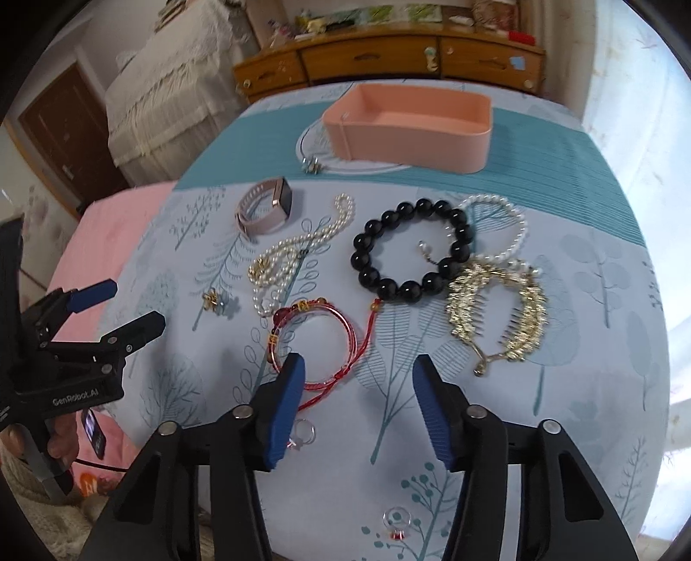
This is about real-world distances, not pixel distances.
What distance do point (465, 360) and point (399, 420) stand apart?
0.055 meters

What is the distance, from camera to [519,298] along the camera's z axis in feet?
0.527

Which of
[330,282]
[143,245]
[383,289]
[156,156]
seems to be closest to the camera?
[383,289]

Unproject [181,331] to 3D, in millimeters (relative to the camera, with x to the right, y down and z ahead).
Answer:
(-164, 32, 208)

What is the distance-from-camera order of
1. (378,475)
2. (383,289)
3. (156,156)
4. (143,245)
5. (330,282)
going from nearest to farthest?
(378,475), (383,289), (330,282), (143,245), (156,156)

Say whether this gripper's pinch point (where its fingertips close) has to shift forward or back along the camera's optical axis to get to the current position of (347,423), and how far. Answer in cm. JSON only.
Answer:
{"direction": "forward", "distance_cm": 2.1}

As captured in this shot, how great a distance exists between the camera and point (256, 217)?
0.252 m

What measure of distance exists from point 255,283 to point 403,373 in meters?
0.136

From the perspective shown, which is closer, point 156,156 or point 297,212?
point 297,212

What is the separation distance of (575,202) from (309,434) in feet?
1.031

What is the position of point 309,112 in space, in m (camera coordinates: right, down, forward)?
(-0.079, -0.308, 0.358)

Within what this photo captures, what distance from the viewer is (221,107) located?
0.865m

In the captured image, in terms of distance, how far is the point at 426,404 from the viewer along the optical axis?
0.096 m

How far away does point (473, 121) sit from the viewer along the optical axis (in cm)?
26.3

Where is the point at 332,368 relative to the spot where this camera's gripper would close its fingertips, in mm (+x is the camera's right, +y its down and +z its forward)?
(-17, 10, 39)

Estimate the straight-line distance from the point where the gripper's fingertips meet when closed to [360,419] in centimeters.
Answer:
4.3

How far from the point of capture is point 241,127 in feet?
1.299

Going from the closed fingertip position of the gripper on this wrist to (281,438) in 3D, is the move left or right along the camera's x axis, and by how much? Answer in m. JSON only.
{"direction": "left", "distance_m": 0.026}

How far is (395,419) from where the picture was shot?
14.6cm

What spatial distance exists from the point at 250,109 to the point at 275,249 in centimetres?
46.6

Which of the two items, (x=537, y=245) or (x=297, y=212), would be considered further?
(x=297, y=212)

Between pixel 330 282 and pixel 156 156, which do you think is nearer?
pixel 330 282

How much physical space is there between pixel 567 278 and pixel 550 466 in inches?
6.71

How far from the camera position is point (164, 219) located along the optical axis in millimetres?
310

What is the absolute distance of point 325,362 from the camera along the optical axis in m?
0.171

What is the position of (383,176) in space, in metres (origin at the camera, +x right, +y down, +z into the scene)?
(0.026, -0.120, 0.241)

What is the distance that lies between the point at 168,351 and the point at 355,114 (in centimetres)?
35.1
